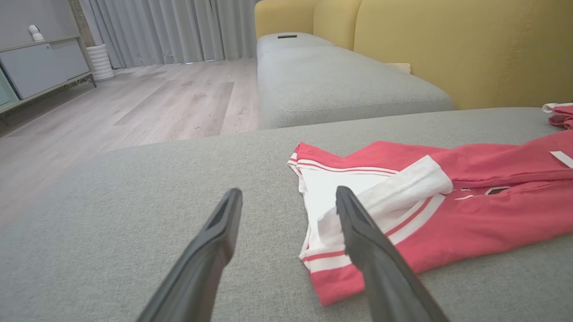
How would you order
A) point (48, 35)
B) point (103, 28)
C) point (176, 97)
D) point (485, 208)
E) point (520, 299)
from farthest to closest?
point (103, 28) → point (48, 35) → point (176, 97) → point (485, 208) → point (520, 299)

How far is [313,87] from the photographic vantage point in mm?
726

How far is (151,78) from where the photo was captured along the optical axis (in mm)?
2699

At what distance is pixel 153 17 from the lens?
3210mm

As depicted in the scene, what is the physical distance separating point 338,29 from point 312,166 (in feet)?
6.048

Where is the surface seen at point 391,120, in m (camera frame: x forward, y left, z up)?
(0.454, -0.199, 0.077)

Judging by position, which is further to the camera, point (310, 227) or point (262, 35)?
point (262, 35)

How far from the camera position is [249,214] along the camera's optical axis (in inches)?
9.82

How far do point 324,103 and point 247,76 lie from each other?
81.70 inches

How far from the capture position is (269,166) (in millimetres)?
325

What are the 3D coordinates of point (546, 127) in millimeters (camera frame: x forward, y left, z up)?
(398, -460, 60)

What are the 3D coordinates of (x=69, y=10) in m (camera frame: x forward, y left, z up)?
(2.481, 2.321, 1.612)

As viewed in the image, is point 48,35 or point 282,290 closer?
point 282,290

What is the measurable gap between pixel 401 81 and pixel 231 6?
10.758 feet

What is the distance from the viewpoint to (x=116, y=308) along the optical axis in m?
0.176

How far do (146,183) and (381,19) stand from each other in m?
1.314

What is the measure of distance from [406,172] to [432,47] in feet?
2.794

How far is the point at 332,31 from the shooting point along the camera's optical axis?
75.43 inches

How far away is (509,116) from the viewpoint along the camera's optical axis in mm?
448

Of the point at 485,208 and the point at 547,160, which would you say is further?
the point at 547,160

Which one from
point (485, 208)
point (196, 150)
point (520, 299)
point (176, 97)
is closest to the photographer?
point (520, 299)

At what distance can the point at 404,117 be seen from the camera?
461 mm

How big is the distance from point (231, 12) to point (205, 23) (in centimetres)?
39.6
